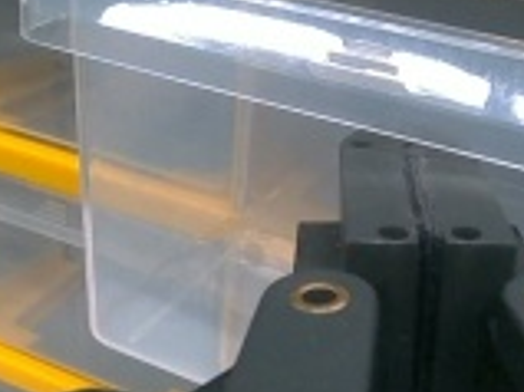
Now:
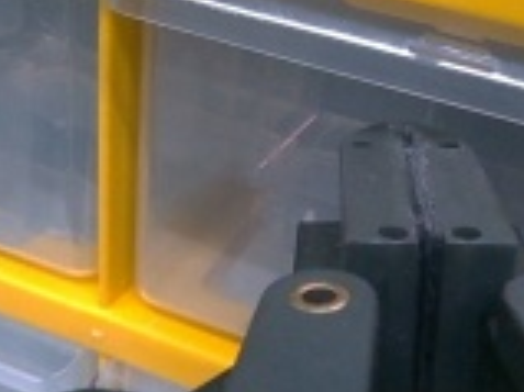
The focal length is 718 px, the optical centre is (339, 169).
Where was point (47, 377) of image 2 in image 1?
[185, 272]
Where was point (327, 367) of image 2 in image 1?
on the gripper
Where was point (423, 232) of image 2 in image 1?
on the gripper
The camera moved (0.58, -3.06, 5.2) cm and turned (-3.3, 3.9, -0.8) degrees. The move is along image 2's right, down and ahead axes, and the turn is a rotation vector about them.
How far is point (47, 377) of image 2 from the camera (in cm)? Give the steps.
Same point in image 1: (185, 272)
Lens distortion: small
Without the rotation = (185, 272) rotated by (3.3, -3.9, 0.8) degrees = (133, 229)
Disparity in y = 229 - 377 = -148 px
Pixels from centre = 229 - 169 = 60 px
Depth = (focal length · move down - pixels from centre · move ahead) / disparity = (718 · (-3.06) - 60 · 5.2) / (-148) = (-2197.08 - 312) / (-148) = -2509.08 / (-148) = 17.0 cm
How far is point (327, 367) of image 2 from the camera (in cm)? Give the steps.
Same point in image 1: it moves with the camera, so can't triangulate
Depth by eye ≈ 6.5 cm
